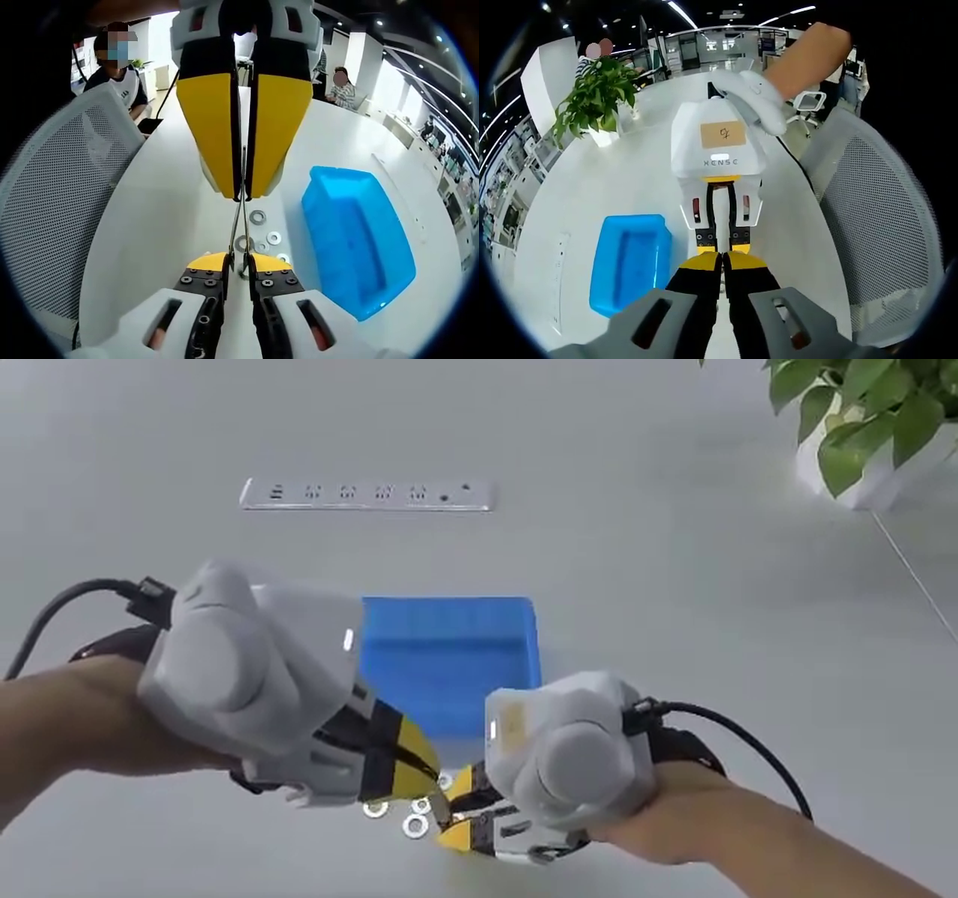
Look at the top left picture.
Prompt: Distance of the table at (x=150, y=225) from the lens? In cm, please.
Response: 15.4 cm

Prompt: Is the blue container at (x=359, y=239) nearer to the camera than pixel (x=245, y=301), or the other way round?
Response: pixel (x=245, y=301)

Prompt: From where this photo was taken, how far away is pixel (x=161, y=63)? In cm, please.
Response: 288.8 cm

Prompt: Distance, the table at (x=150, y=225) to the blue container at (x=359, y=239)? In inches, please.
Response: 10.2 in

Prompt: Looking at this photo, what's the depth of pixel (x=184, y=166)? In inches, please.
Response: 8.8 in

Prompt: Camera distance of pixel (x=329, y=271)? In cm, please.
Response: 11.3 cm

